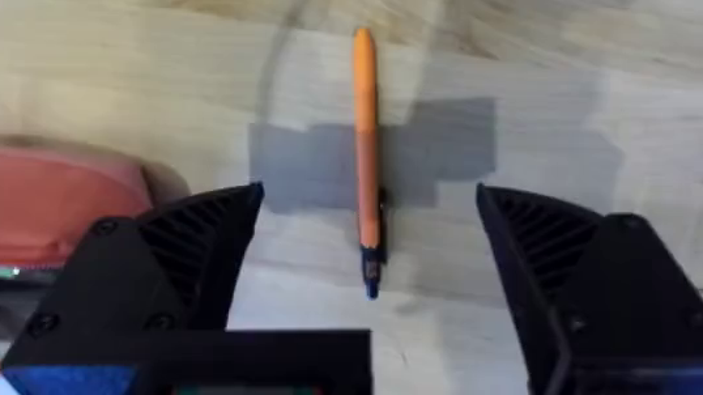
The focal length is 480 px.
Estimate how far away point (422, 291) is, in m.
0.28
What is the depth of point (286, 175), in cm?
26.0
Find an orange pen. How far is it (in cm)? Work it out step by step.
Pixel: (369, 204)
Opposite edges: (362, 28), (373, 298)
Size in the image = sqrt((373 - 362)^2 + (298 - 28)^2) = 270 px
Real size ≈ 14.7 cm
Distance = focal length * real size / size in the image = 480 * 14.7 / 270 = 26.1 cm
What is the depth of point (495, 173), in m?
0.25
